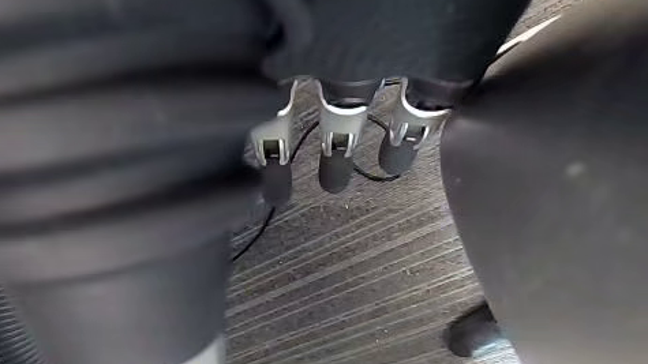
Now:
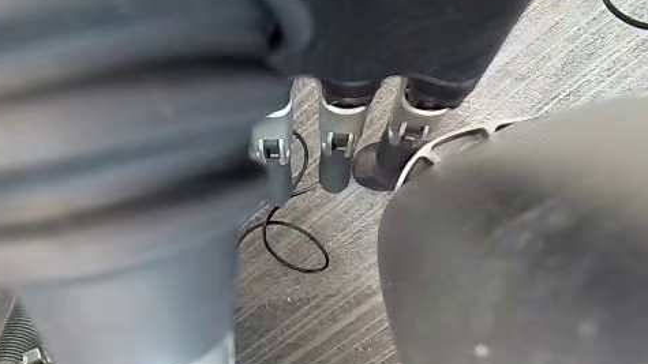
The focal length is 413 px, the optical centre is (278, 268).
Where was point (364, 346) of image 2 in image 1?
[413, 271]
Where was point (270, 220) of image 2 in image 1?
hidden
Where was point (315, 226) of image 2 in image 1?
hidden
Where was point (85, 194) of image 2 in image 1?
moved
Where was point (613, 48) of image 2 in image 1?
out of view
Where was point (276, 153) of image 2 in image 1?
on the gripper
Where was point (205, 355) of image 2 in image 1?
on the gripper
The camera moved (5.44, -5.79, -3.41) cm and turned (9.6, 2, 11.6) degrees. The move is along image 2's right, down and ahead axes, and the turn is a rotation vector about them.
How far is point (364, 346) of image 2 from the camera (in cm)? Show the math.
Match in image 1: (413, 271)
Lens distortion: small
Without the rotation = (413, 271) rotated by (-9.6, -2, -11.6) degrees = (403, 314)
Shift in x = 403 - 364 = 39 px
Pixels from centre = 403 - 278 = 125 px
Depth = (focal length * move right - pixels from centre * move ahead) / shift = (413 * 5.44 - 125 * (-3.41)) / 39 = (2246.72 - (-426.25)) / 39 = 2672.97 / 39 = 68.5 cm
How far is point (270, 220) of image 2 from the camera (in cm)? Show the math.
Match in image 1: hidden, so can't triangulate
Depth: about 65.9 cm
